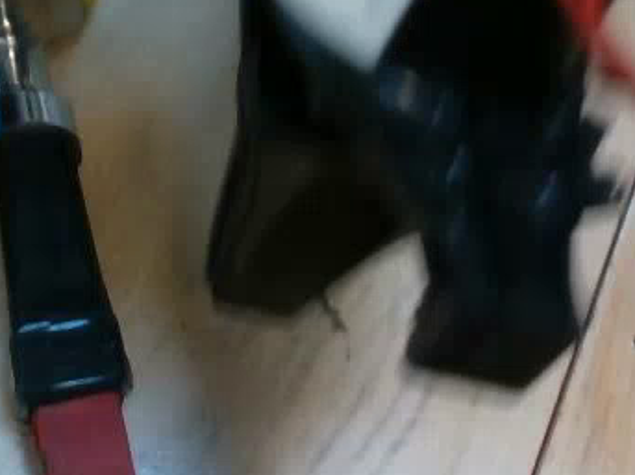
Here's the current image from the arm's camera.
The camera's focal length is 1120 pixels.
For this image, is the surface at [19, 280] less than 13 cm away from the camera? no
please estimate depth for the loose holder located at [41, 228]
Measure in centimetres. Close to 27.2 cm.
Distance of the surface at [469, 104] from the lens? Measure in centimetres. That's 17.5 cm.
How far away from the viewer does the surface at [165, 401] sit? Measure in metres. Its depth is about 0.287 m.
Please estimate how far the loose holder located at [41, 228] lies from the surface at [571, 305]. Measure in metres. About 0.151 m apart.
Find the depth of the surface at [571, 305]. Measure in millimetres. That's 162 mm.
